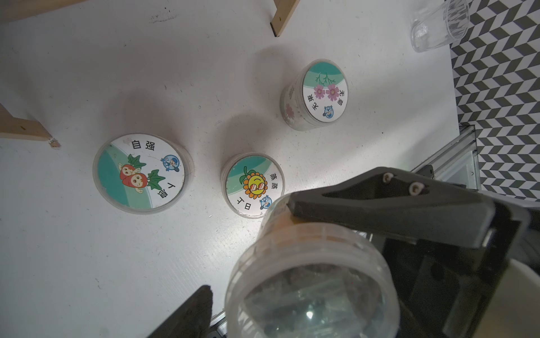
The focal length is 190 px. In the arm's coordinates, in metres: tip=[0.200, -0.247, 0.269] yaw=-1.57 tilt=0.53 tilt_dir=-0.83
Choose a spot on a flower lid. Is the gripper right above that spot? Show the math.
Flower lid: at (325, 90)
Going straight down, the gripper lands at: (235, 208)
Offset right in the picture ≈ 0.130 m
Offset up in the picture ≈ 0.150 m
Picture right, in the arm's axes = (cos(yaw), sin(yaw)) = (cos(-1.57), sin(-1.57)) = (0.001, -1.000)
Picture up, in the arm's axes = (-sin(yaw), cos(yaw)) = (1.000, 0.001)
Move = offset right × picture right + offset up × picture up = 0.130 × (0.001, -1.000) + 0.150 × (1.000, 0.001) = (0.150, -0.130) m
Goal = tip + move = (0.200, -0.247) + (0.150, -0.130) = (0.350, -0.377) m
Length of the move = √(0.150² + (-0.130)²) = 0.198 m
Lined up (within 0.02 m)? 0.198 ≥ 0.02, so no
